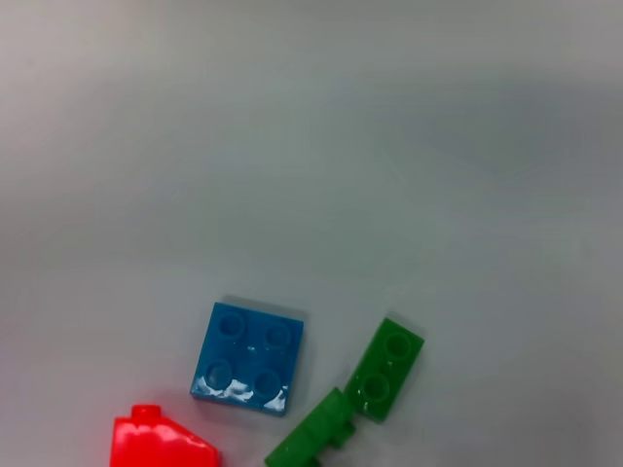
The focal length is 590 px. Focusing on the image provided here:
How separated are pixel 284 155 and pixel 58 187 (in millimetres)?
85

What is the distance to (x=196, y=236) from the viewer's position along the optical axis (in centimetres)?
21.6

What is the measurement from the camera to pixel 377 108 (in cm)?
24.1

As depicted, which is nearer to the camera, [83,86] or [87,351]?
[87,351]

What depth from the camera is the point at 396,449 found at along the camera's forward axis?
193 mm

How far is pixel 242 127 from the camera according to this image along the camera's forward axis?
235mm

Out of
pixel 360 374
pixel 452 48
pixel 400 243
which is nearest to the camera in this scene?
pixel 360 374

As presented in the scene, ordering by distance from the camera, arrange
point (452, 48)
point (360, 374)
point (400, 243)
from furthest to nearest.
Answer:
point (452, 48) → point (400, 243) → point (360, 374)

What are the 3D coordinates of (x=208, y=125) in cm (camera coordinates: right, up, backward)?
(-4.3, 4.4, -23.4)

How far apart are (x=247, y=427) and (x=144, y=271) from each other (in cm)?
6.5

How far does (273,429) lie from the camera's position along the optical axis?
0.636 ft

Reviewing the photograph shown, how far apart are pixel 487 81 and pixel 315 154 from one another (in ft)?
0.264

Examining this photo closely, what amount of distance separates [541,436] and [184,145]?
6.51 inches

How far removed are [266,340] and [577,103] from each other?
0.162 m

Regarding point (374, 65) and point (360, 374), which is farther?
point (374, 65)

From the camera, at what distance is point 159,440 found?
0.178m

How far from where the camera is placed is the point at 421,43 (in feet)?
0.835

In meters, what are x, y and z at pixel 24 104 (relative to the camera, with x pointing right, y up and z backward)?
(-0.114, 0.052, -0.233)

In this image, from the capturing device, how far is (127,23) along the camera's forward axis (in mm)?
250

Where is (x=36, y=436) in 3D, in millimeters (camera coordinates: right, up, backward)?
(-89, -63, -188)

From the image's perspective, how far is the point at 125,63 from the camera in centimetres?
24.3

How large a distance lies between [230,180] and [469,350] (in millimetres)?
108

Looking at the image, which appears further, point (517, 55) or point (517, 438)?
point (517, 55)
